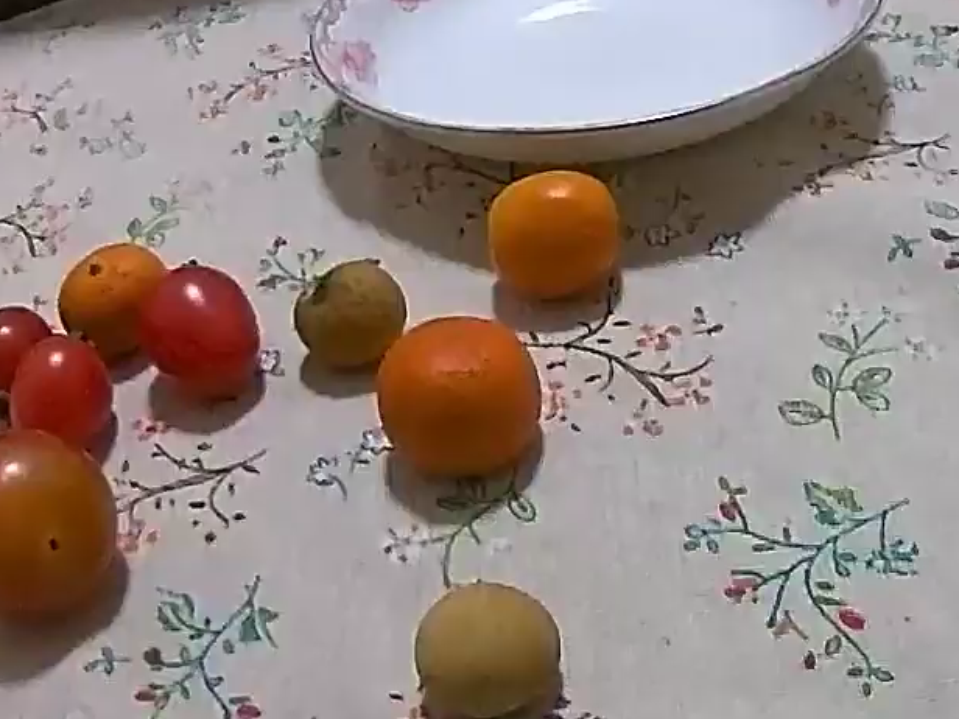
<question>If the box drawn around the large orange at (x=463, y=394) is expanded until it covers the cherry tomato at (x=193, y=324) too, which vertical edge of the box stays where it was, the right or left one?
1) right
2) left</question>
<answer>1</answer>
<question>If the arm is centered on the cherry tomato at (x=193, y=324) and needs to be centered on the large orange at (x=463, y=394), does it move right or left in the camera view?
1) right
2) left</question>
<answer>1</answer>
